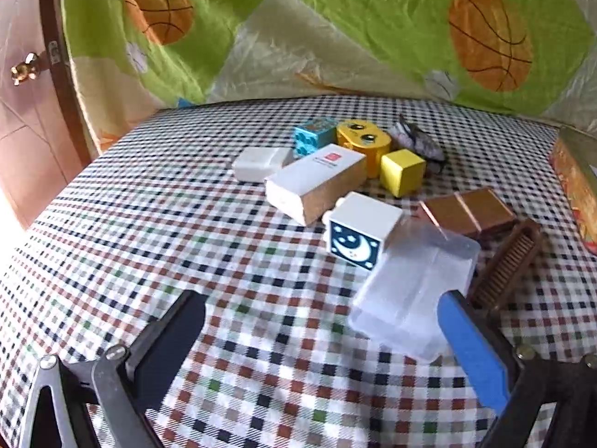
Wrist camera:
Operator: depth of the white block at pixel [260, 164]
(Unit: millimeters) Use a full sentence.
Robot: The camera is separated from the white block at pixel [260, 164] by 241 mm.
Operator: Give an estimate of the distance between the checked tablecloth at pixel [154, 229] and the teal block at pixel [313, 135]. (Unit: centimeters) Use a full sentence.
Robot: A straight line from the checked tablecloth at pixel [154, 229] to the teal block at pixel [313, 135] would be 16.8 cm long.
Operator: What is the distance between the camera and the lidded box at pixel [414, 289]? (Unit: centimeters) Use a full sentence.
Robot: The lidded box at pixel [414, 289] has a depth from the camera of 13.7 cm.
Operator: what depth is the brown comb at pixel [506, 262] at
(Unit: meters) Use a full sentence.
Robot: The camera is separated from the brown comb at pixel [506, 262] by 0.156 m.
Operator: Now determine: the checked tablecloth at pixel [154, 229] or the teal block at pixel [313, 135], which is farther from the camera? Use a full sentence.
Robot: Between the checked tablecloth at pixel [154, 229] and the teal block at pixel [313, 135], the one lying at greater depth is the teal block.
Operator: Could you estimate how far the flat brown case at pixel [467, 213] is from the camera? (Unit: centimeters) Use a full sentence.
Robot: Relative to the camera, the flat brown case at pixel [467, 213] sits at a depth of 18.6 cm.
